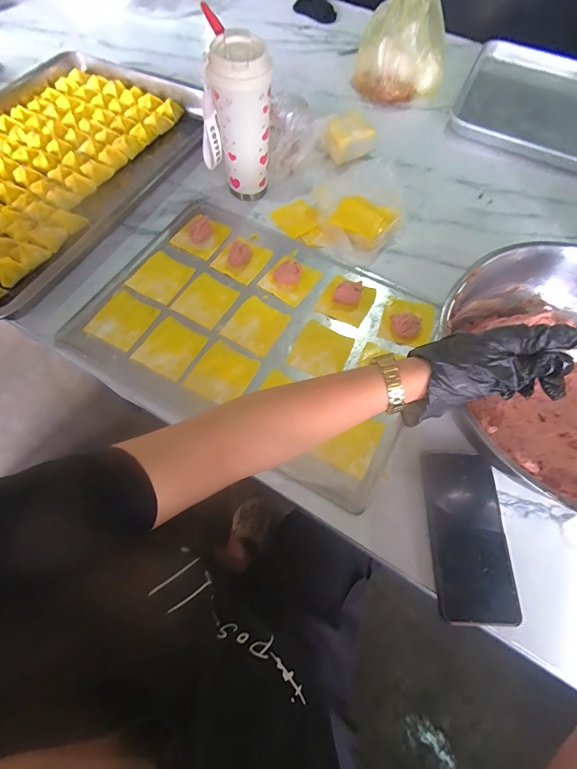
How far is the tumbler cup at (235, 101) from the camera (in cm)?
54.0
